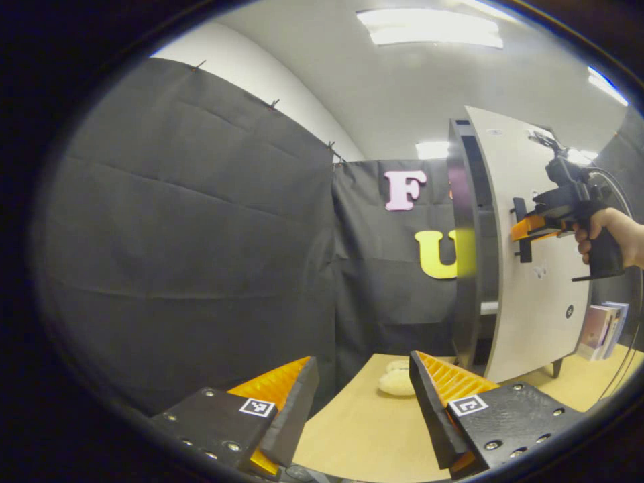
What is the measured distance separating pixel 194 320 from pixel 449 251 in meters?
1.417

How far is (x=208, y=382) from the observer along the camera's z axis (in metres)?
0.565

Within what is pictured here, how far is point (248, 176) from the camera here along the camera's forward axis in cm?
88.3

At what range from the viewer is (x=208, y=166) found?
0.710 m

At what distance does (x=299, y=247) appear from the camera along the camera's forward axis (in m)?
1.140

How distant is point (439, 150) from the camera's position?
277.8 cm

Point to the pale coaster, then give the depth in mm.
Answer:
(396, 381), 525 mm

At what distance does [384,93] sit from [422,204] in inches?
71.30

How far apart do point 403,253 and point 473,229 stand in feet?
2.684

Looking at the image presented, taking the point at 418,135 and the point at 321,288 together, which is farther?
the point at 418,135

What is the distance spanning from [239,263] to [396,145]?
3.346 meters

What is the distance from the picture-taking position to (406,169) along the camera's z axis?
145.0 cm

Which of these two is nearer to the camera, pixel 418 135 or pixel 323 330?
pixel 323 330

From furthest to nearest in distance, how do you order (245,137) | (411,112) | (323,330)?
(411,112)
(323,330)
(245,137)

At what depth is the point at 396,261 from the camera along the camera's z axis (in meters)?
1.256

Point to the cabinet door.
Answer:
(531, 268)

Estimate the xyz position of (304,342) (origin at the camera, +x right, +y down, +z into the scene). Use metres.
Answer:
(-0.110, 0.603, 1.026)

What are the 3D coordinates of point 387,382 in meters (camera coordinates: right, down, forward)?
(0.189, 0.522, 0.532)

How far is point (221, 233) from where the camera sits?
0.759 m
